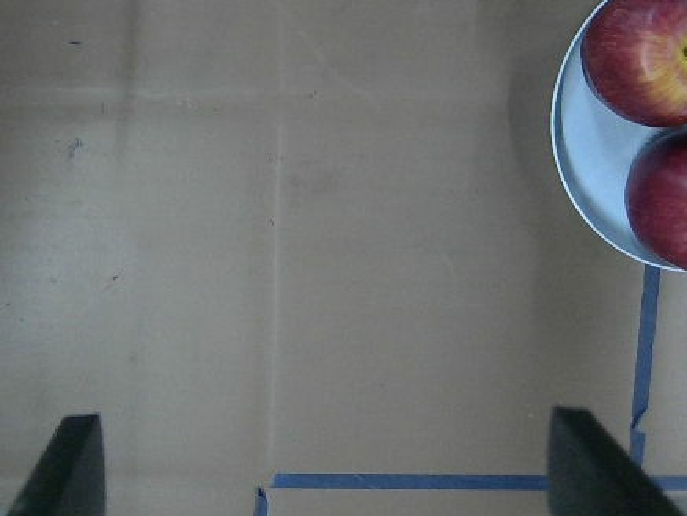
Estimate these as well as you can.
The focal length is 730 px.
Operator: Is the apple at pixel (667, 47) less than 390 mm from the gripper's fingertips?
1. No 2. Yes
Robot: 2
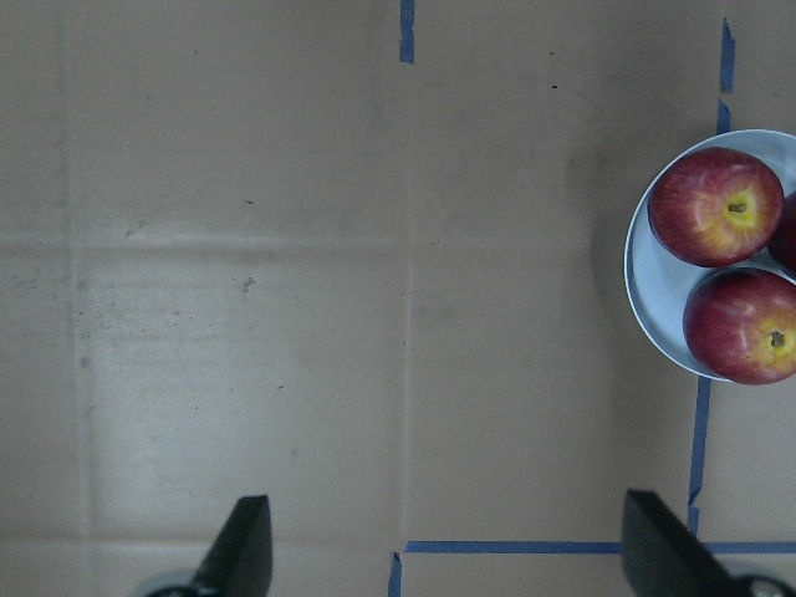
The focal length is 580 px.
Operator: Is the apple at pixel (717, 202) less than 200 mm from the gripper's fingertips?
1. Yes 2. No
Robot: 2
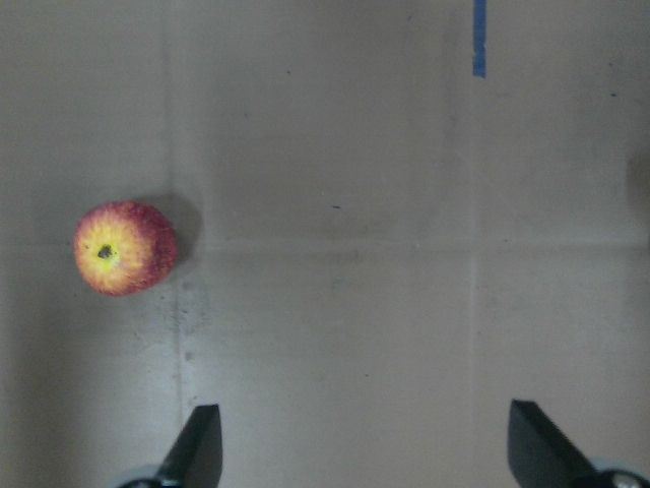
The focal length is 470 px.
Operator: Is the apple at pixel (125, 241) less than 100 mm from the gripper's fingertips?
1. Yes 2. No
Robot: 2
